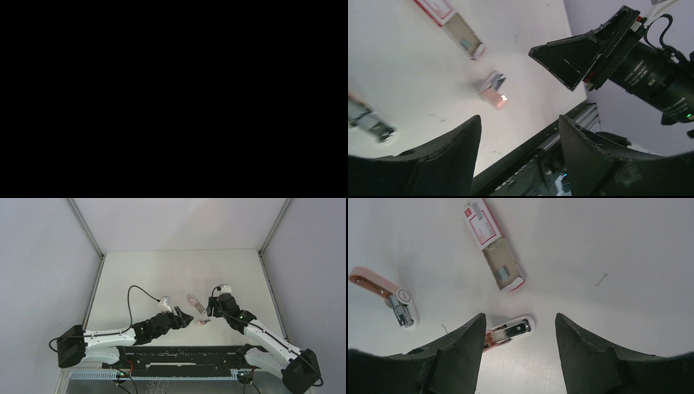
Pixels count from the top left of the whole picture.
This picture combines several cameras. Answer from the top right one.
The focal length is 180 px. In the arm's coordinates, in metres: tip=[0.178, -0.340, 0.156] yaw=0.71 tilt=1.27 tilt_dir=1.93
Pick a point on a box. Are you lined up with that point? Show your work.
Box: at (454, 22)
Spot straight below the gripper: (442, 127)
Gap right in the picture ≈ -0.004 m
Gap up in the picture ≈ 0.161 m
Picture right, in the arm's axes = (cos(yaw), sin(yaw)) = (cos(0.71), sin(0.71)) = (0.758, 0.652)
Picture up, in the arm's axes = (-sin(yaw), cos(yaw)) = (-0.652, 0.758)
Move = gap right × picture right + gap up × picture up = -0.004 × (0.758, 0.652) + 0.161 × (-0.652, 0.758) = (-0.108, 0.119) m
New position = tip + move = (0.178, -0.340) + (-0.108, 0.119) = (0.070, -0.221) m
Distance to move = √((-0.108)² + 0.119²) = 0.161 m
Lined up (within 0.02 m)? 0.161 ≥ 0.02, so no
